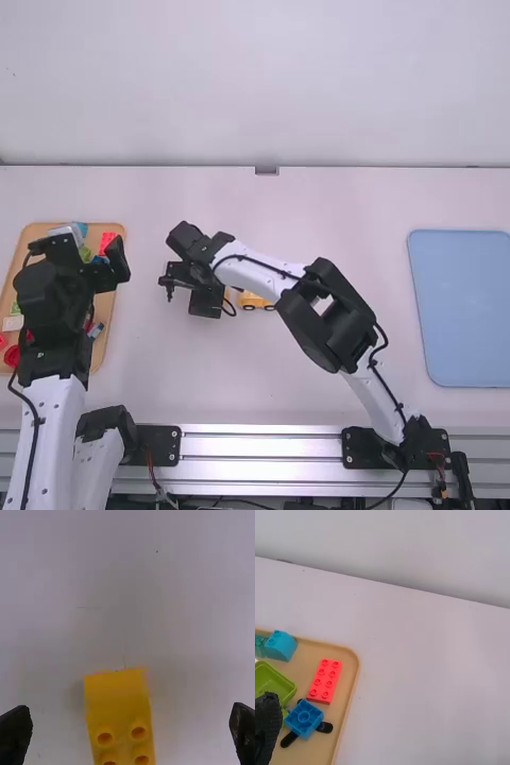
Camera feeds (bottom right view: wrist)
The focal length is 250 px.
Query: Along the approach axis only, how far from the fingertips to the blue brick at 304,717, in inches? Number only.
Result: 5.5
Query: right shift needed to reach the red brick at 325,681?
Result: No
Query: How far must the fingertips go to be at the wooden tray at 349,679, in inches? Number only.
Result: 11.2
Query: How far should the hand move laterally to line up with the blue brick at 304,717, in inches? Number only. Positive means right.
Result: -4.5
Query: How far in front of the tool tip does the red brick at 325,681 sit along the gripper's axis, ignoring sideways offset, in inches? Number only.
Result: 7.8
